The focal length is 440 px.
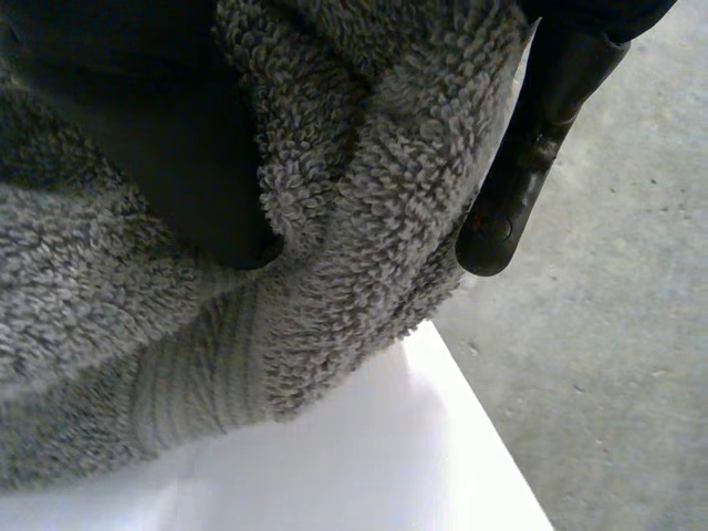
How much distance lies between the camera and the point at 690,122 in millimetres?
493

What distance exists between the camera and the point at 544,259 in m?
0.531

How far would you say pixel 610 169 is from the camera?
1.651ft

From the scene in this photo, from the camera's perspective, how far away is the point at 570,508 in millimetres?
648

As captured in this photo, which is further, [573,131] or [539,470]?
[539,470]

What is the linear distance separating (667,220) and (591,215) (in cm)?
10.0

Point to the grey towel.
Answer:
(366, 166)

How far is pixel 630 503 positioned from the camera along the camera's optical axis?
65.4 cm

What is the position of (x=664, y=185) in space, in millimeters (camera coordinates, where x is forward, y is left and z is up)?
(513, -374, 91)

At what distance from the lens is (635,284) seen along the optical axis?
0.550 m

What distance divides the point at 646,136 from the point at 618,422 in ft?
1.278

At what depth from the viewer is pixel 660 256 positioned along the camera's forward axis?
1.773ft

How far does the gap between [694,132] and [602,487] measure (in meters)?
0.506

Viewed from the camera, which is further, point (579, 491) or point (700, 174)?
point (579, 491)

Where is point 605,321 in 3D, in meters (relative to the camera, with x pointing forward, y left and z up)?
(0.562, -0.332, -0.077)

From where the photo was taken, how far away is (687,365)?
0.591m

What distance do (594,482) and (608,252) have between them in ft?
1.168
